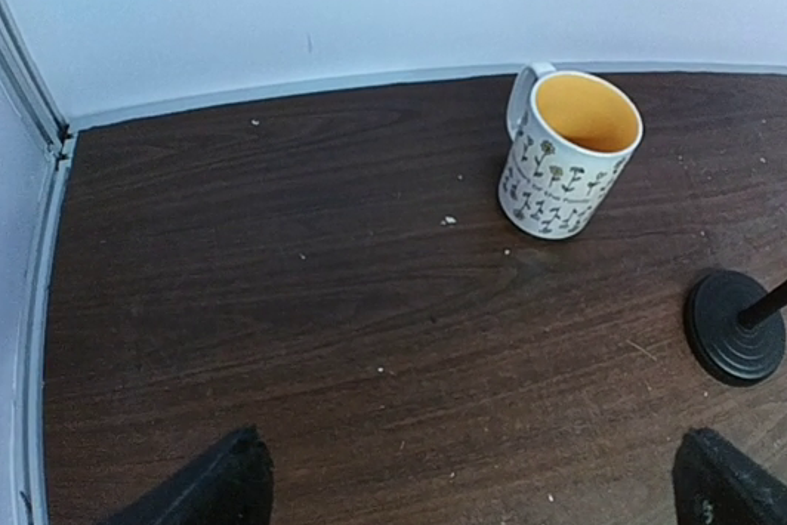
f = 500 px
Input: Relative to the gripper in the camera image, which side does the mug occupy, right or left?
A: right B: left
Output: A
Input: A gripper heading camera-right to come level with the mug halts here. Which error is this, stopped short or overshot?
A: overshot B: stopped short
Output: B
